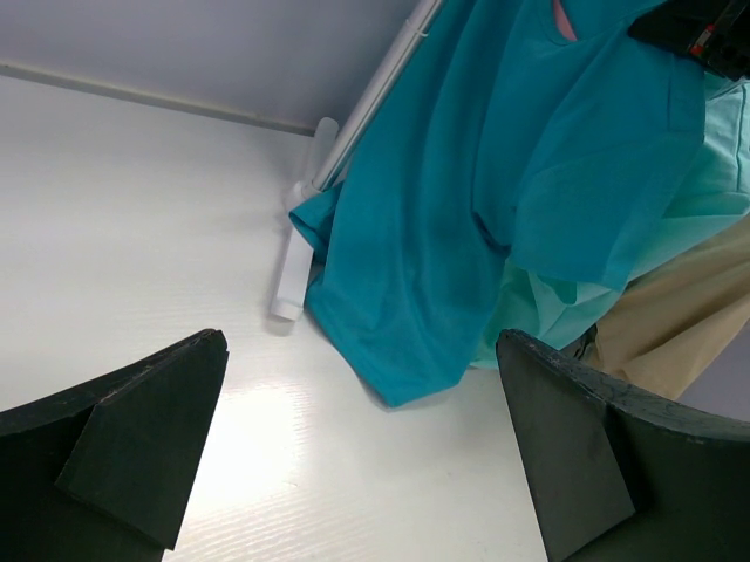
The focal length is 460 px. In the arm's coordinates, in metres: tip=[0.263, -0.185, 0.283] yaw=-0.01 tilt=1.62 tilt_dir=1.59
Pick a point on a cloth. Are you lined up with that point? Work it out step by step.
Cloth: pixel (532, 146)
Spot straight below the gripper: (191, 537)
Offset right in the picture ≈ 0.206 m
Offset up in the picture ≈ 0.333 m
Picture right, in the arm's axes = (cos(yaw), sin(yaw)) = (cos(-0.01), sin(-0.01)) = (1.000, -0.010)
Picture up, in the arm's axes = (-sin(yaw), cos(yaw)) = (0.010, 1.000)
Move = offset right × picture right + offset up × picture up = 0.206 × (1.000, -0.010) + 0.333 × (0.010, 1.000) = (0.209, 0.331) m
New position = tip + move = (0.263, -0.185) + (0.209, 0.331) = (0.472, 0.146) m
Length of the move = √(0.209² + 0.331²) = 0.391 m
Lined up (within 0.02 m)? 0.391 ≥ 0.02, so no
